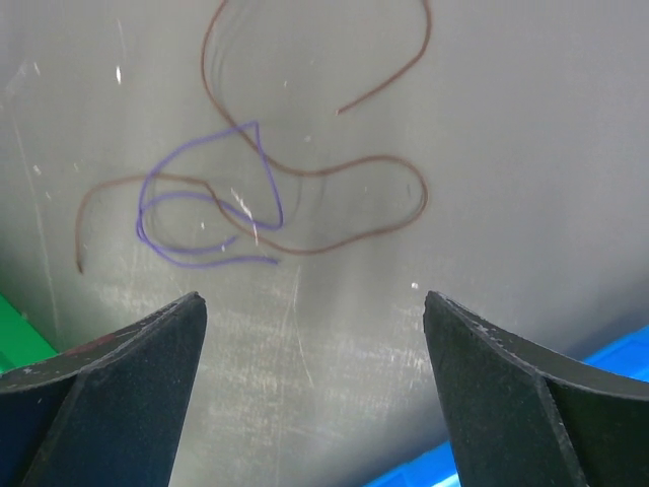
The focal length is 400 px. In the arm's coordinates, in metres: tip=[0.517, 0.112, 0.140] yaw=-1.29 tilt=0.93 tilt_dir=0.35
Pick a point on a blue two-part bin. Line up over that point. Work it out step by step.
Blue two-part bin: pixel (625, 357)
Spot straight below the gripper: (332, 286)
Error right in the picture ~ 0.163 m
Error up in the picture ~ -0.037 m
Picture right, in the arm's axes = (cos(yaw), sin(yaw)) = (cos(-1.29), sin(-1.29)) = (0.277, -0.961)
Picture up, in the arm's axes = (-sin(yaw), cos(yaw)) = (0.961, 0.277)
Move = error right * picture right + error up * picture up = 0.163 * (0.277, -0.961) + (-0.037) * (0.961, 0.277) = (0.010, -0.167) m
Goal = tip + move = (0.517, 0.112) + (0.010, -0.167) = (0.527, -0.055) m
Length of the move = sqrt(0.010**2 + (-0.167)**2) = 0.167 m
Already lined up (within 0.02 m)? 0.167 >= 0.02, so no
